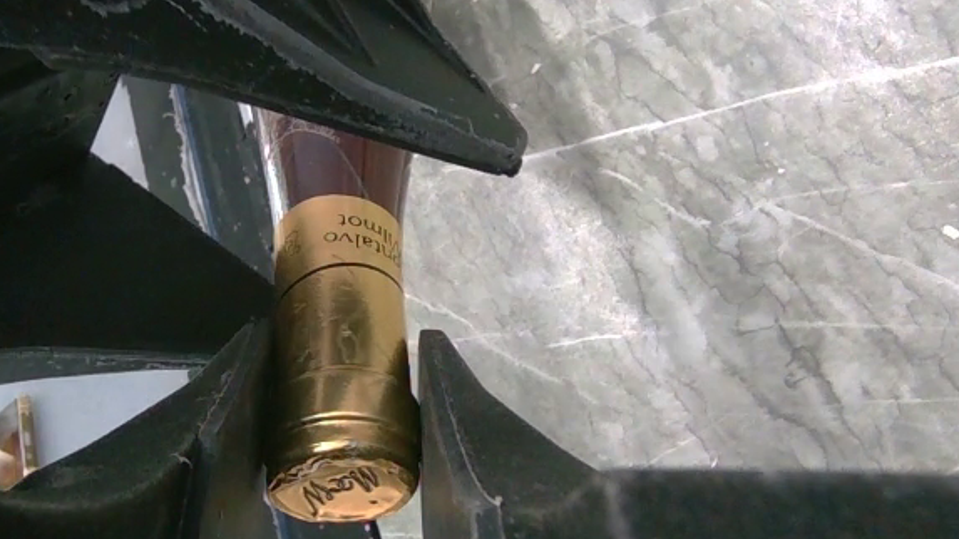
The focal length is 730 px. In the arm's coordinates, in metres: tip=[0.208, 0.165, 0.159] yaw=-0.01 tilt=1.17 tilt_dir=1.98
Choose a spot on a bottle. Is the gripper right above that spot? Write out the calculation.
Bottle: at (343, 412)
Where the gripper would land: (654, 348)
Error right in the picture ~ 0.018 m, ignoring height (the point only appears left of the landing spot because of the viewpoint)
Error up in the picture ~ -0.011 m
Picture right, in the arm's axes = (cos(yaw), sin(yaw)) = (cos(-0.01), sin(-0.01)) = (1.000, -0.010)
Picture up, in the arm's axes = (-sin(yaw), cos(yaw)) = (0.010, 1.000)
Move = error right * picture right + error up * picture up = 0.018 * (1.000, -0.010) + (-0.011) * (0.010, 1.000) = (0.018, -0.011) m
Goal = tip + move = (0.208, 0.165) + (0.018, -0.011) = (0.226, 0.154) m
Distance to move = sqrt(0.018**2 + (-0.011)**2) = 0.021 m
Lined up (within 0.02 m)? 0.021 >= 0.02, so no
